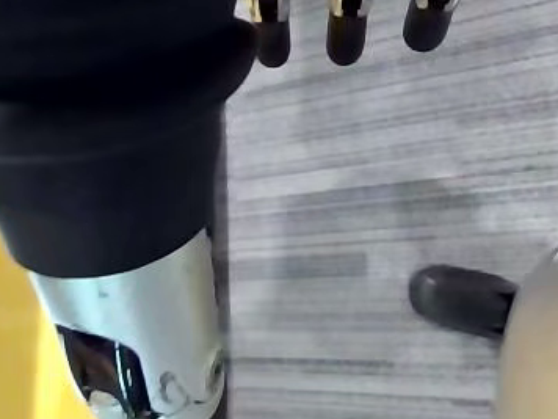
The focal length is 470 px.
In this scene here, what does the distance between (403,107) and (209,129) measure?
0.57 meters

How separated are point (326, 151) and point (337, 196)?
0.06 meters

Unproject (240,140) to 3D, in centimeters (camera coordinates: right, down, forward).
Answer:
(-5.4, -9.8, 66.7)

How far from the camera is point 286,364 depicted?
618mm

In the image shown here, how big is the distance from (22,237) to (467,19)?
624 mm

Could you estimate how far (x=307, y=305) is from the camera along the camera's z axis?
0.61 m

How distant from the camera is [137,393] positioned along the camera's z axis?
6.9cm

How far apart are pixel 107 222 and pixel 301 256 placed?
1.873 ft

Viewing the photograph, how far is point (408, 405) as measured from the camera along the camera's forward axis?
0.56m

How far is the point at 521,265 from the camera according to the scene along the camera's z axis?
0.53 metres

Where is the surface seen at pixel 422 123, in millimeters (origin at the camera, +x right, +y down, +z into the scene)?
(176, -107, 579)

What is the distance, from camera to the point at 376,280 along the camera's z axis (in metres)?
0.59

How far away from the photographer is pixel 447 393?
550 millimetres

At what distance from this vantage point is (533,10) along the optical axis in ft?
1.79

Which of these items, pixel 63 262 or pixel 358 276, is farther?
pixel 358 276

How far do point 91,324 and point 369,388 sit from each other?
568 millimetres

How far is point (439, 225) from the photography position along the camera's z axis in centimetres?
56.4

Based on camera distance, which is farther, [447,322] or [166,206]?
[447,322]

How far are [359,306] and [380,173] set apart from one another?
0.17 metres

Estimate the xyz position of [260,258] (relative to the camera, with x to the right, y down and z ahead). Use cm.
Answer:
(-2.4, 6.4, 64.2)

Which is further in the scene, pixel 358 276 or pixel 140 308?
pixel 358 276
